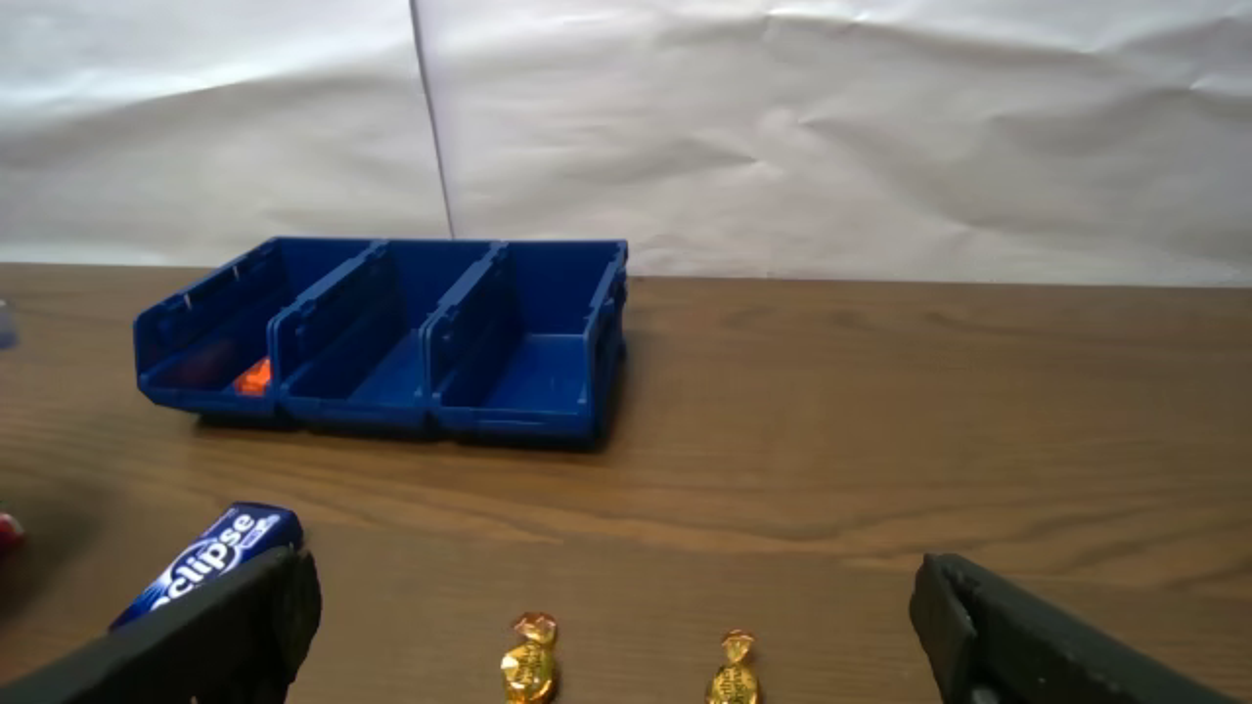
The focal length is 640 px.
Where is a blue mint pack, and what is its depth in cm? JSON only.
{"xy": [259, 527], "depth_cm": 31.5}
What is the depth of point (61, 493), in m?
0.38
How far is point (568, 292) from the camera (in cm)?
50.3
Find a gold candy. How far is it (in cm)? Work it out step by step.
Pixel: (529, 665)
Edge pixels: (503, 657), (554, 658)
Size in pixels = sqrt((554 - 503)^2 + (658 - 657)^2) = 51 px
True size ≈ 2.1 cm
Depth = focal length * true size / size in pixels = 640 * 2.1 / 51 = 26.4 cm
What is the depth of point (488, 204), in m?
0.60
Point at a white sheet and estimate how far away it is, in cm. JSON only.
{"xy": [216, 126], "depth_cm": 60.7}
